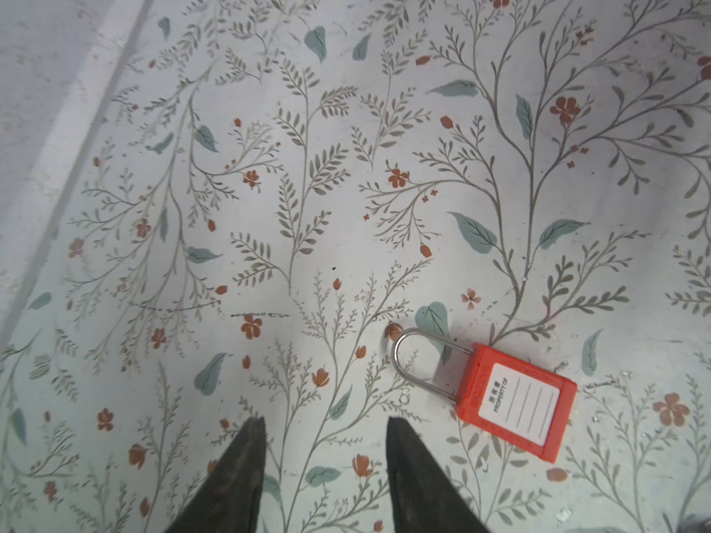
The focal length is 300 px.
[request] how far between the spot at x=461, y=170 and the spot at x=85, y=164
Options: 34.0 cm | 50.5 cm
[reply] 34.0 cm
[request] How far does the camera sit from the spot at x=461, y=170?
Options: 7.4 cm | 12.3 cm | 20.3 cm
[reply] 20.3 cm
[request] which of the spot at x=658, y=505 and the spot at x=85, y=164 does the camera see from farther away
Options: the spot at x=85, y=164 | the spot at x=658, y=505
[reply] the spot at x=85, y=164
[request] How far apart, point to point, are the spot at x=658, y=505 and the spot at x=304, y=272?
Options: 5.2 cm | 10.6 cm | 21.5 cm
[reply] 21.5 cm
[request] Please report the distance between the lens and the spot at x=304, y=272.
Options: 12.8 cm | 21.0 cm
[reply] 21.0 cm
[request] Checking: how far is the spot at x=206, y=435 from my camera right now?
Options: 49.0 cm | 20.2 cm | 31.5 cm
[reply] 20.2 cm
